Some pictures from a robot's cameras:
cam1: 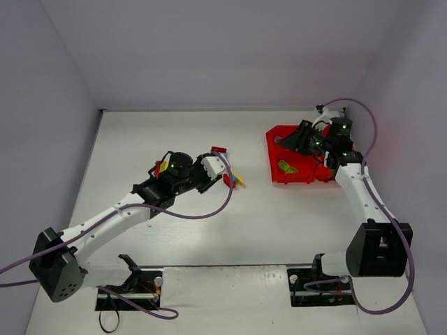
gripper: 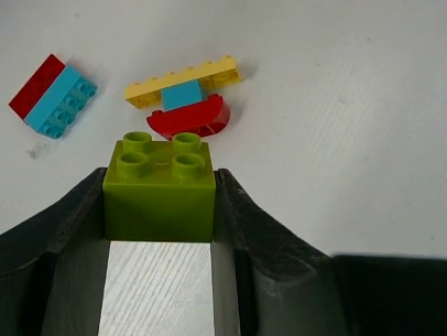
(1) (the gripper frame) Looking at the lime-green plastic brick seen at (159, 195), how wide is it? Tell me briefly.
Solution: Around 31 mm across.
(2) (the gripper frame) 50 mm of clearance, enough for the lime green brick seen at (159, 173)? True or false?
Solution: True.
